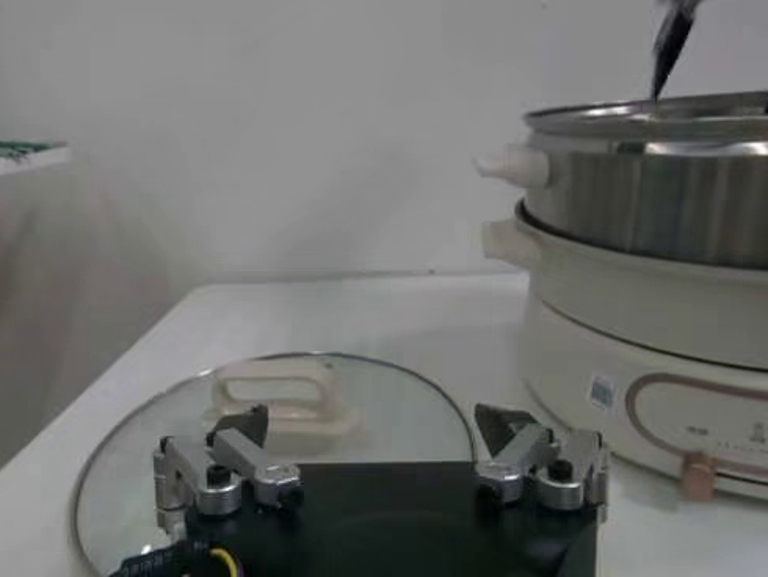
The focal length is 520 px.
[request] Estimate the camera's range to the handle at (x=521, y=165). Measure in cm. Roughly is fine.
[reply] Roughly 35 centimetres.
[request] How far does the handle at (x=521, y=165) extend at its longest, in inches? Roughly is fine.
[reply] Roughly 2 inches.
